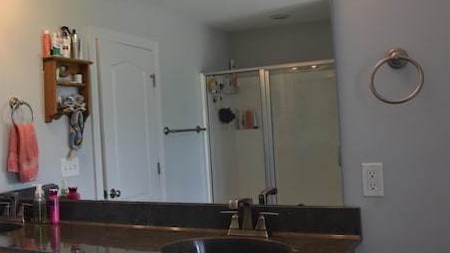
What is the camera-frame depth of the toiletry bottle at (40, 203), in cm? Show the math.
Edges: (38, 183), (40, 222)
True size across the line of sight ≈ 19.1 cm
Size in the image = √((40 − 38)² + (222 − 183)²) = 39 px
Focal length ≈ 500 px
Depth = focal length × true size ÷ size in the image = 500 × 19.1 ÷ 39 = 244.9 cm
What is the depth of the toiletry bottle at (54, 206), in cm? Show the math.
Edges: (53, 188), (54, 224)
True size across the line of sight ≈ 17.9 cm
Size in the image = √((54 − 53)² + (224 − 188)²) = 36 px
Depth = focal length × true size ÷ size in the image = 500 × 17.9 ÷ 36 = 248.6 cm
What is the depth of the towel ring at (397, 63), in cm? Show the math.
Edges: (377, 99), (416, 60)
True size across the line of sight ≈ 19.2 cm
Size in the image = √((416 − 377)² + (99 − 60)²) = 55 px
Depth = focal length × true size ÷ size in the image = 500 × 19.2 ÷ 55 = 174.5 cm
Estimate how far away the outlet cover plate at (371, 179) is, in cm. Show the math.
Edges: (372, 162), (373, 196)
True size across the line of sight ≈ 12.3 cm
Size in the image = √((373 − 372)² + (196 − 162)²) = 34 px
Depth = focal length × true size ÷ size in the image = 500 × 12.3 ÷ 34 = 180.9 cm
